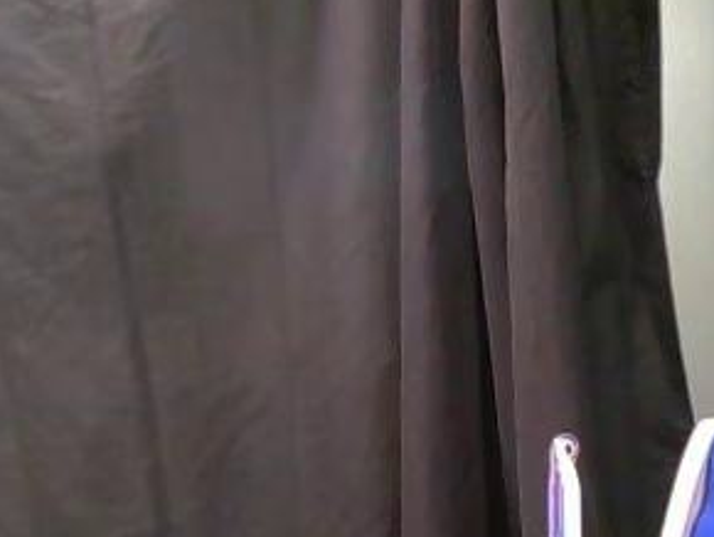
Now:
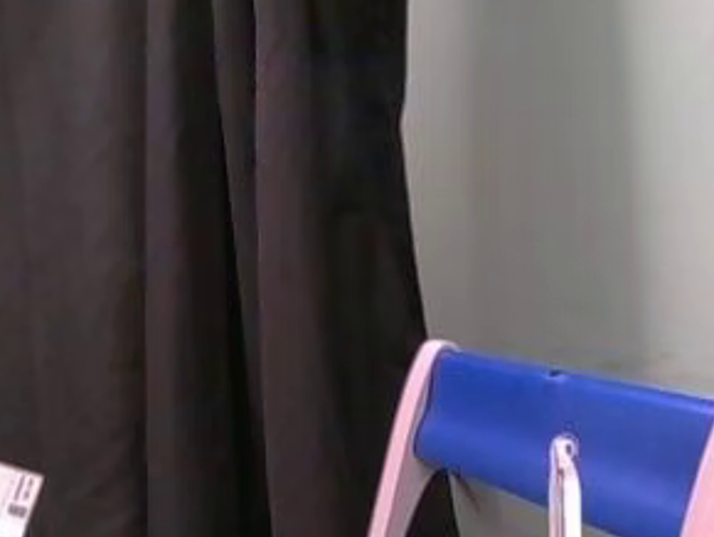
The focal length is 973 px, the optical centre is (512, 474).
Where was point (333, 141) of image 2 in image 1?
[587, 210]
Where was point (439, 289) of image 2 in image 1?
[701, 359]
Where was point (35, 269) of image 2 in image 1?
[298, 362]
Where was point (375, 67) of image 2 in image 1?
[629, 130]
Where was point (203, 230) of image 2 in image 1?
[455, 313]
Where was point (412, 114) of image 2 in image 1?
[670, 173]
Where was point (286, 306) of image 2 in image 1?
[540, 387]
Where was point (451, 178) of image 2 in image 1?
[712, 241]
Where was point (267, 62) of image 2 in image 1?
[516, 134]
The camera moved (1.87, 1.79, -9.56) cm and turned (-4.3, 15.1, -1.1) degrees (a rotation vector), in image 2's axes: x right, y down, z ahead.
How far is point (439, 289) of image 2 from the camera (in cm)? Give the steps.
Same point in image 1: (701, 359)
Lens distortion: small
Without the rotation = (701, 359) rotated by (4.3, -15.1, 1.1) degrees = (446, 287)
Disparity in x = 446 - 439 = 7 px, too small to triangulate
Depth by eye ~ 144.1 cm
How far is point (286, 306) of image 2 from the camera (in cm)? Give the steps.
Same point in image 1: (540, 387)
Lens distortion: small
Without the rotation = (540, 387) rotated by (4.3, -15.1, 1.1) degrees = (281, 307)
Disparity in x = 281 - 286 = -5 px, too small to triangulate
Depth by eye ~ 97.0 cm
